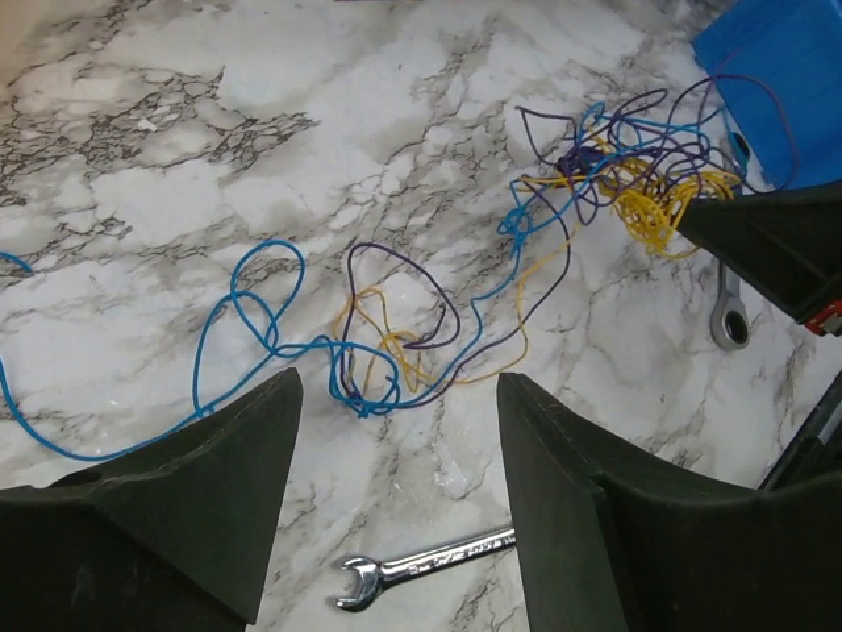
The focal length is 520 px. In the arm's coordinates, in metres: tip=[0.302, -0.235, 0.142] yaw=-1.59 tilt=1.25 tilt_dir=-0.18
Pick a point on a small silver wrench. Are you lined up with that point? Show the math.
Small silver wrench: pixel (375, 576)
Where the gripper would land if it went straight down: (302, 436)
Offset right in the image ≈ 0.040 m
Offset up in the image ≈ -0.065 m
Image right, in the arm's axes = (cos(yaw), sin(yaw)) = (cos(-1.59), sin(-1.59)) = (-0.019, -1.000)
Image up, in the arm's axes = (-sin(yaw), cos(yaw)) = (1.000, -0.019)
Move = offset right × image right + offset up × image up = 0.040 × (-0.019, -1.000) + (-0.065) × (1.000, -0.019) = (-0.066, -0.039) m
New position = tip + move = (0.302, -0.235) + (-0.066, -0.039) = (0.236, -0.274) m
Length of the move = √((-0.066)² + (-0.039)²) = 0.077 m
Lined up (within 0.02 m)? 0.077 ≥ 0.02, so no
